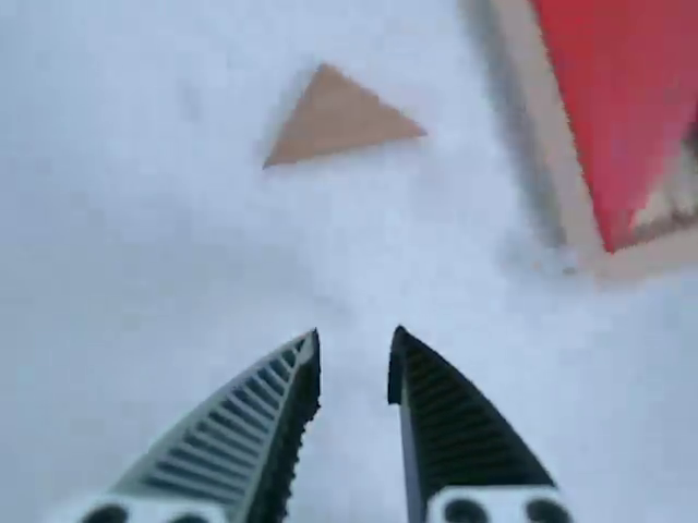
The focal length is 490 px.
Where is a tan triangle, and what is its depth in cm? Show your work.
Location: (337, 113)
Opposite edges: (327, 64), (345, 152)
Apparent size = √((345 - 327)² + (152 - 64)²) = 90 px
Actual size ≈ 2.4 cm
Depth = focal length · actual size / apparent size = 490 · 2.4 / 90 = 13.1 cm
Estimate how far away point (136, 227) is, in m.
0.161
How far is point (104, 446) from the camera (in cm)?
18.8
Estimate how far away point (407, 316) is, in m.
0.163
